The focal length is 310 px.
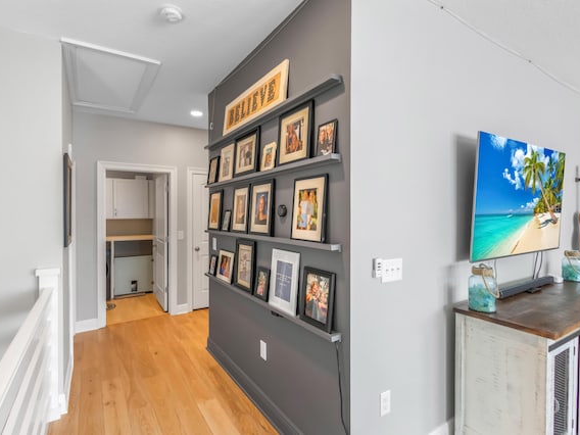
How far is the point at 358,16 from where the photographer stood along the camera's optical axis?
148 cm

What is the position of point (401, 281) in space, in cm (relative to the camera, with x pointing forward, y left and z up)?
(167, -59, -34)

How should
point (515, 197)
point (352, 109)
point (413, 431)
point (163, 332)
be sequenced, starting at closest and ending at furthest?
point (352, 109), point (413, 431), point (515, 197), point (163, 332)

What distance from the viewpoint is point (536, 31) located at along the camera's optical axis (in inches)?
82.8

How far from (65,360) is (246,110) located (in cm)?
236

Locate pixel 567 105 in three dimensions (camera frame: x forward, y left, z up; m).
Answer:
(2.96, -2.54, 1.03)

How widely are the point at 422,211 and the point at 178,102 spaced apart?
2733 millimetres

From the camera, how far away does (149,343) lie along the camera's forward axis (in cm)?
325

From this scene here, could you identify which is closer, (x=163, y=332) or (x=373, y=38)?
(x=373, y=38)

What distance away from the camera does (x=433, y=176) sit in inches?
72.1

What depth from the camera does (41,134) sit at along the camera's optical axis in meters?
2.01

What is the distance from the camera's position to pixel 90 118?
11.8 ft

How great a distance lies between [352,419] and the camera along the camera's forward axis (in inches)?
57.7

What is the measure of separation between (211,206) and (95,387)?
1.73 meters

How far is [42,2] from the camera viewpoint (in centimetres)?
172

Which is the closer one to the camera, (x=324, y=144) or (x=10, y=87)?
(x=324, y=144)

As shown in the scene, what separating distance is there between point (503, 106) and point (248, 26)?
1850 mm

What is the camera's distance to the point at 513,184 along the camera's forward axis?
6.90 ft

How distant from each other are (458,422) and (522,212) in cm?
142

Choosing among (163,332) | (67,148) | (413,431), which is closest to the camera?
(413,431)

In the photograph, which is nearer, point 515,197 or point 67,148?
point 515,197

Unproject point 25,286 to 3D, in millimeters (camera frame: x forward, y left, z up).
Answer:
(1953, 1708, -444)

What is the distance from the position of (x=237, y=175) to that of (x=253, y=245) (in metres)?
0.58
